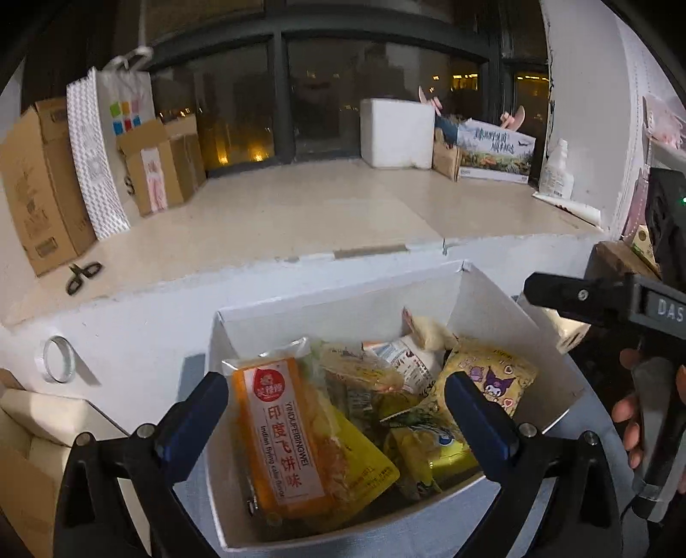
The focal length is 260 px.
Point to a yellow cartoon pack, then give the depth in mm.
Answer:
(493, 374), 184 mm

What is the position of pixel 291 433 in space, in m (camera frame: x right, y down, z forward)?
(-0.033, 0.097, 0.169)

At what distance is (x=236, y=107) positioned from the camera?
0.56 meters

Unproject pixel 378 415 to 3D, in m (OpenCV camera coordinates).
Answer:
(0.034, 0.099, 0.204)

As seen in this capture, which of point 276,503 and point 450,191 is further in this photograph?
point 450,191

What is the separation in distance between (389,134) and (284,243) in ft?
1.42

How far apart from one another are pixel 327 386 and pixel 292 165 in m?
0.65

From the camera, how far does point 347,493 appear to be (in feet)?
0.50

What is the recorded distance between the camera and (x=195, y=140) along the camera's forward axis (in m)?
0.54

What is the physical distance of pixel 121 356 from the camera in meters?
0.31

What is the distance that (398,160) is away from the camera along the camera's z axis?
0.58 m

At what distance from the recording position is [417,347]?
27.4 centimetres

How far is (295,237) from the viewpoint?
1.055 feet

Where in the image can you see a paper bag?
(107, 142)

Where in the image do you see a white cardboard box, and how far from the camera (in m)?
(343, 296), 0.263 m

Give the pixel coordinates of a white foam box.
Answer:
(397, 133)

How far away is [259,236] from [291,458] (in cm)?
26.7

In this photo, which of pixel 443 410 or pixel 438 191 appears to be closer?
pixel 443 410

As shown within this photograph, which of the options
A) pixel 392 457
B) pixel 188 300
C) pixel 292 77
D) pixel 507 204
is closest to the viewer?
pixel 392 457

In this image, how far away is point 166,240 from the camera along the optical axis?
1.154 feet

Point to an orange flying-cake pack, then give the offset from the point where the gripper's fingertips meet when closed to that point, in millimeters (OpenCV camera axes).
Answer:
(279, 438), offset (-42, 67, 37)

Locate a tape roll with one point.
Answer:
(58, 359)

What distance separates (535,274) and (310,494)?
0.20m
